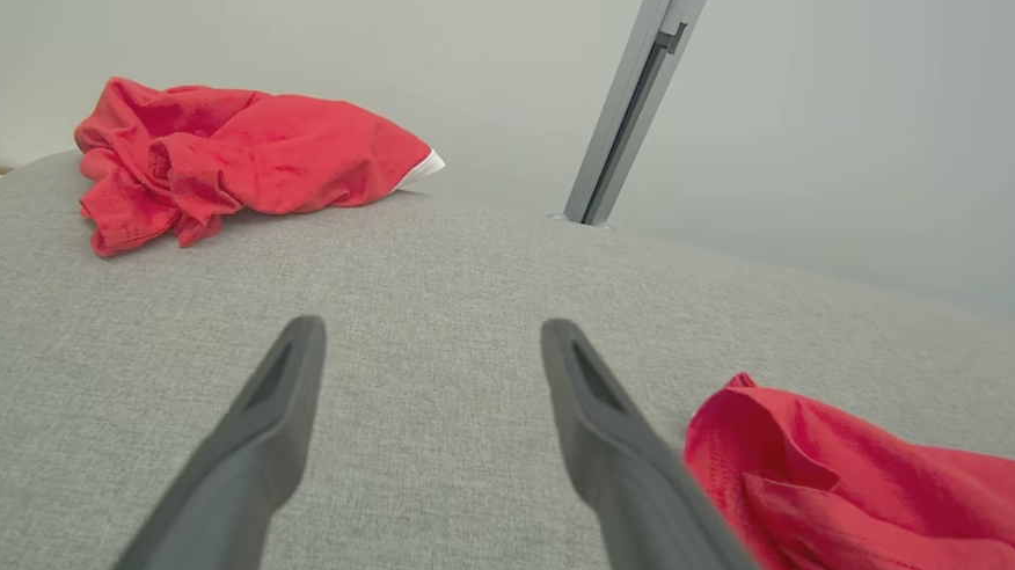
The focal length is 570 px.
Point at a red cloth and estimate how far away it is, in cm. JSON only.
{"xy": [202, 151], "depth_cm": 34.8}
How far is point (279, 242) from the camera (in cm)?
35.3
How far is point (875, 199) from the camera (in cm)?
75.6
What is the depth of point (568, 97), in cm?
70.1
